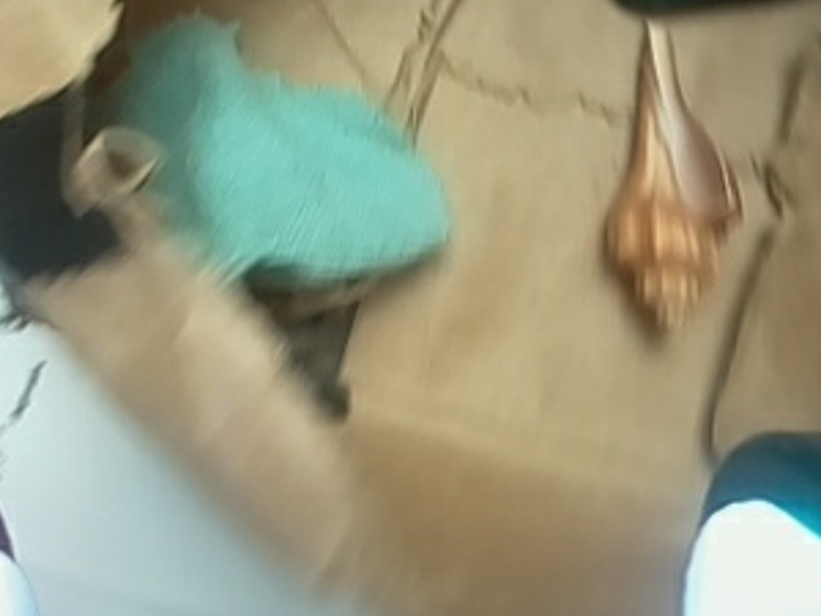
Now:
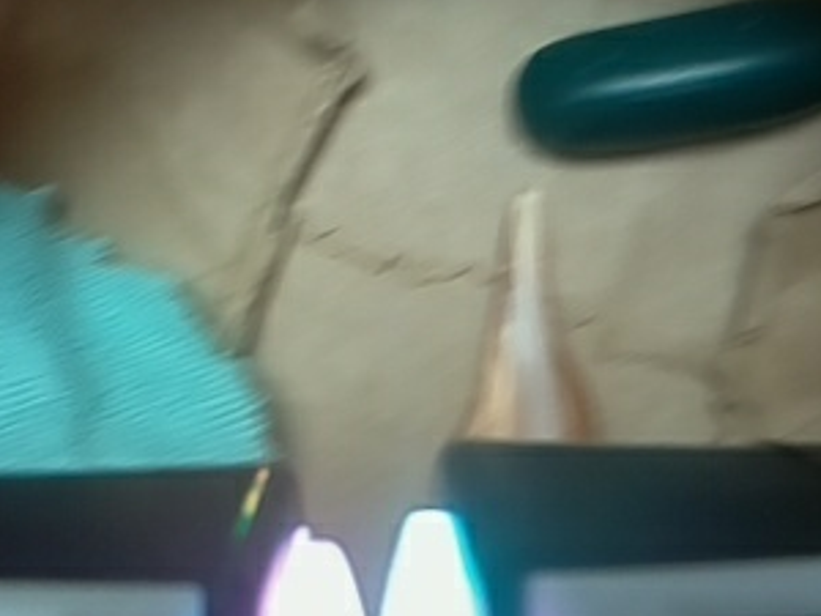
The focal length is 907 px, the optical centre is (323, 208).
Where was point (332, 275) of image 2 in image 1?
[470, 101]
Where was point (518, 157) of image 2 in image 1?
[610, 12]
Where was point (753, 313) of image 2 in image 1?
[796, 122]
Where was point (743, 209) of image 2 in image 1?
[778, 52]
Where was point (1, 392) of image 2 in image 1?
[251, 161]
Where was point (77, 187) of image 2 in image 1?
[248, 33]
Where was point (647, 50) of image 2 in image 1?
out of view
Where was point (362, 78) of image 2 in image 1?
out of view
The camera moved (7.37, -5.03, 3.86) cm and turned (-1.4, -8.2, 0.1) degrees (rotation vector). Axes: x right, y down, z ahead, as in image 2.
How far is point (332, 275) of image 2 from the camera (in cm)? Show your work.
In image 1: (470, 101)
Lens distortion: small
With the camera's turn undone = (470, 101) rotated by (1.4, 8.2, -0.1) degrees = (608, 74)
Parallax in x = 608 - 332 = 276 px
Pixels from centre = 608 - 323 = 285 px
Depth = (focal length · move right - pixels from centre · move ahead) / parallax = (907 · 7.37 - 285 · 3.86) / 276 = (6684.59 - 1100.1) / 276 = 5584.49 / 276 = 20.2 cm
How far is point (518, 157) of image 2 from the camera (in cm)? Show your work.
In image 1: (610, 12)
Lens distortion: small
With the camera's turn undone = (610, 12) rotated by (1.4, 8.2, -0.1) degrees = (762, -24)
Parallax in x = 762 - 518 = 244 px
Pixels from centre = 762 - 323 = 439 px
Depth = (focal length · move right - pixels from centre · move ahead) / parallax = (907 · 7.37 - 439 · 3.86) / 244 = (6684.59 - 1694.54) / 244 = 4990.05 / 244 = 20.5 cm
